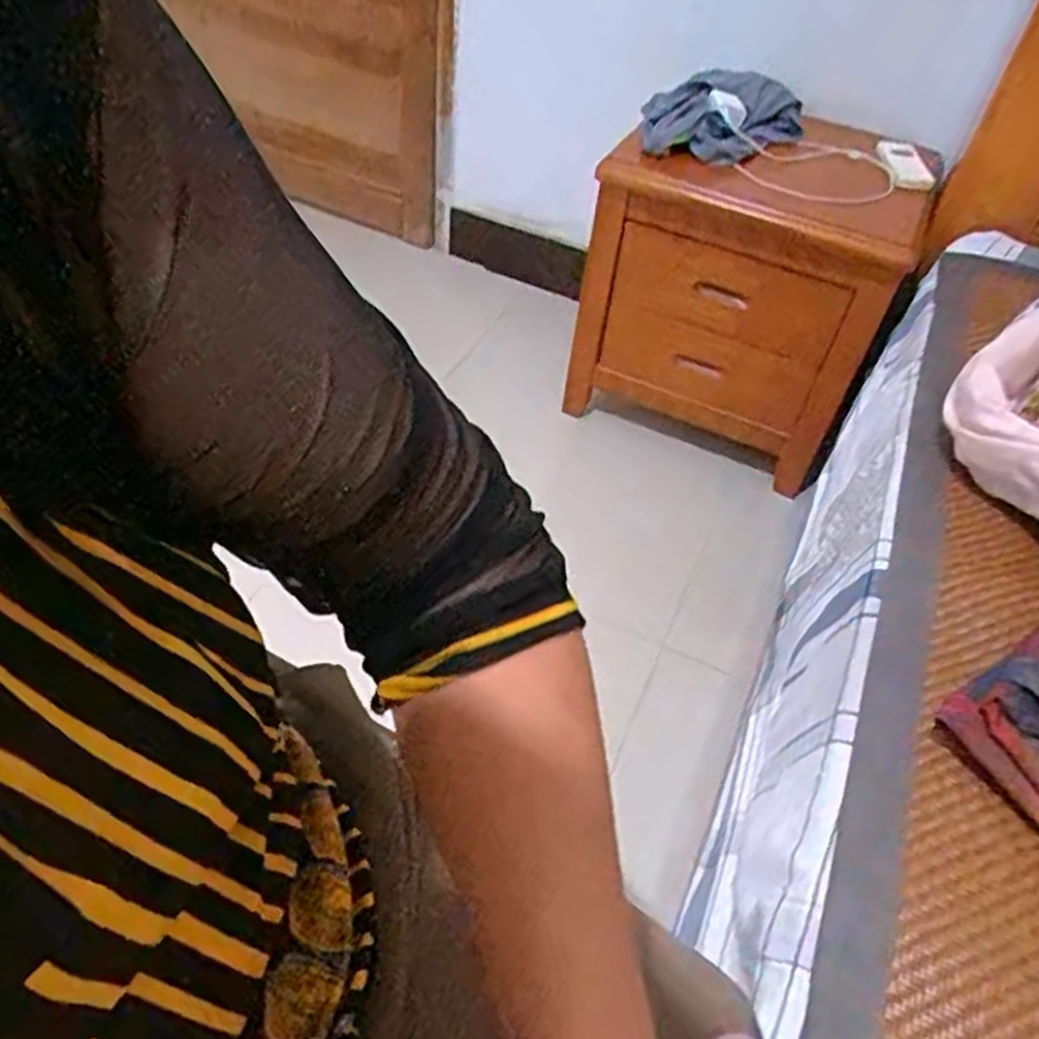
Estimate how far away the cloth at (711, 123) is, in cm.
136.1
